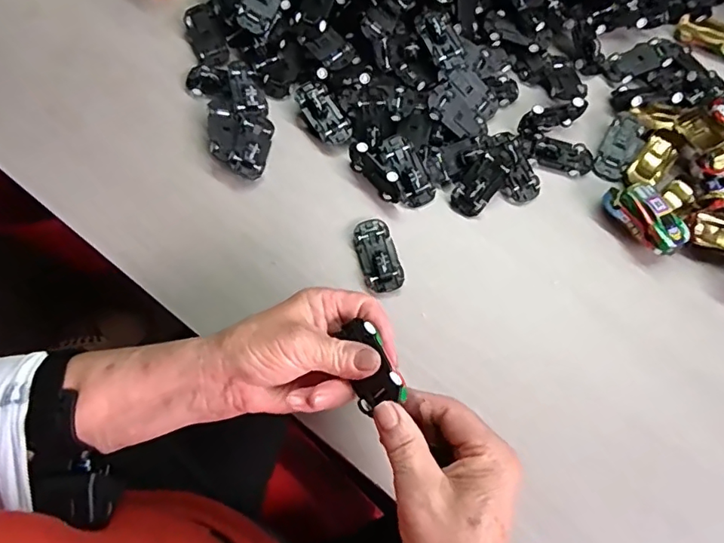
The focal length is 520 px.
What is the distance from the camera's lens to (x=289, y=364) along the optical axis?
311 millimetres

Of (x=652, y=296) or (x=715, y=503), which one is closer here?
(x=715, y=503)

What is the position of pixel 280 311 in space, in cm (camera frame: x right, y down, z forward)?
(-5.3, 2.6, 33.4)

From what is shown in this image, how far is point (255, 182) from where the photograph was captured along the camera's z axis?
0.46 m

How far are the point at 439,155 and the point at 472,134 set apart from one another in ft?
0.12

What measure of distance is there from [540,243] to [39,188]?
440 millimetres

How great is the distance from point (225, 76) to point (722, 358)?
0.49 meters

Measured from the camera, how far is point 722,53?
514mm

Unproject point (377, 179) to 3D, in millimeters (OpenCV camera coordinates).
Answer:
(14, -81, 459)

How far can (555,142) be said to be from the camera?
467 mm

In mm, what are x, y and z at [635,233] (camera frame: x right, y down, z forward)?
(228, -32, 433)

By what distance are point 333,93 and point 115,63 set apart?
0.709ft

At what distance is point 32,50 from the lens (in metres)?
0.51

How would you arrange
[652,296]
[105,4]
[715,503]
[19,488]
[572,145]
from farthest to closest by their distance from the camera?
[105,4] → [572,145] → [652,296] → [715,503] → [19,488]

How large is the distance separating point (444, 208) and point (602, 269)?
14.2 centimetres

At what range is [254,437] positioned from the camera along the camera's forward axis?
55.2 centimetres

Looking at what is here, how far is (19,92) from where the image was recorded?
0.49 meters

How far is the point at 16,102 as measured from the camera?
48.9 centimetres

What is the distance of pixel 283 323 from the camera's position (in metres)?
0.32

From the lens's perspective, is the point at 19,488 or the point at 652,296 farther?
the point at 652,296

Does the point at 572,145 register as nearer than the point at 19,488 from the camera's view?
No

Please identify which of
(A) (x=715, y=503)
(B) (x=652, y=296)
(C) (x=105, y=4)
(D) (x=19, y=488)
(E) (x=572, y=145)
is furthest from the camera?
(C) (x=105, y=4)

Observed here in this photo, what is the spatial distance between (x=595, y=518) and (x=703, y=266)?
8.89 inches
